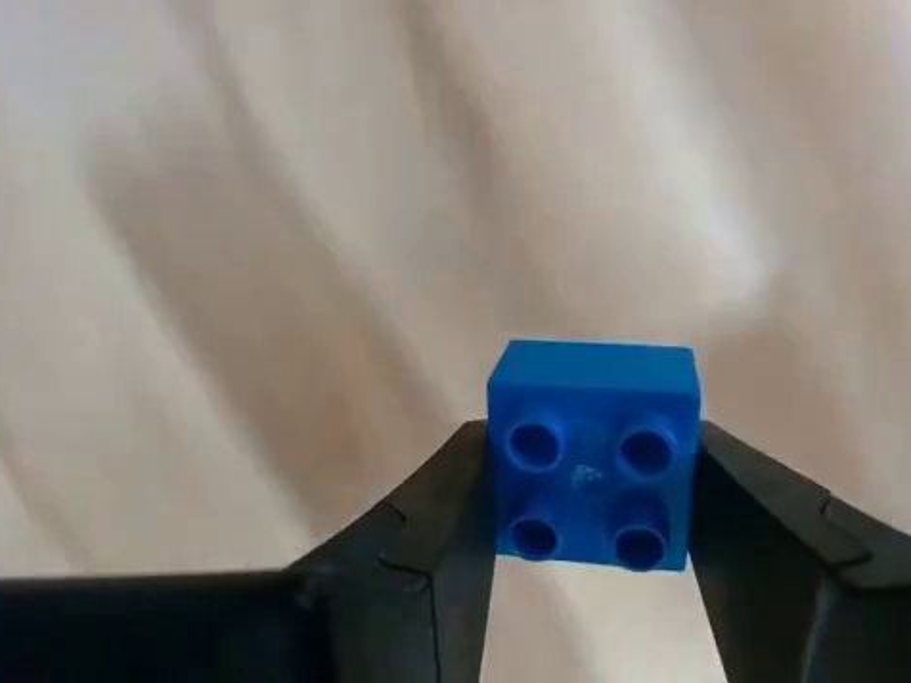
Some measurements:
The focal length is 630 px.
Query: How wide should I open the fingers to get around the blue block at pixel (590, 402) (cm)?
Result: 3.0 cm
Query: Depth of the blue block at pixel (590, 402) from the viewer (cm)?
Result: 8.9 cm
